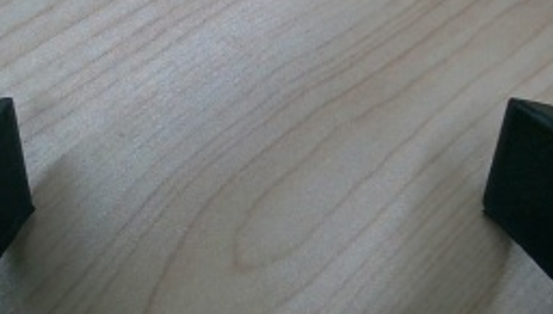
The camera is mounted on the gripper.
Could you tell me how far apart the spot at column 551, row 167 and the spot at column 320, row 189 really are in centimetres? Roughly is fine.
4 centimetres.
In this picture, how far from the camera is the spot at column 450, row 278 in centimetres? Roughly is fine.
10 centimetres.
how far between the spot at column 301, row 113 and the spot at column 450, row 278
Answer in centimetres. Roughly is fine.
5 centimetres.
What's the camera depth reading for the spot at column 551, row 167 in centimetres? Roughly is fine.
8 centimetres.
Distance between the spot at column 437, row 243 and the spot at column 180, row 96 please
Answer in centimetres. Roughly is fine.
6 centimetres.
